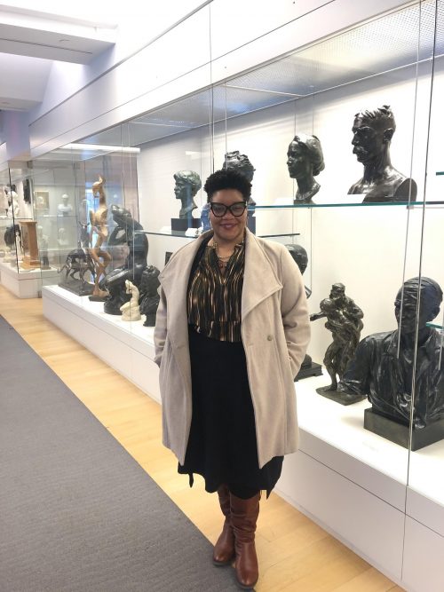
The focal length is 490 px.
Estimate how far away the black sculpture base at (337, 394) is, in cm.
259.4
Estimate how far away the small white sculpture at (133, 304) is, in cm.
447.3
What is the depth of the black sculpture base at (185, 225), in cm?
369.8
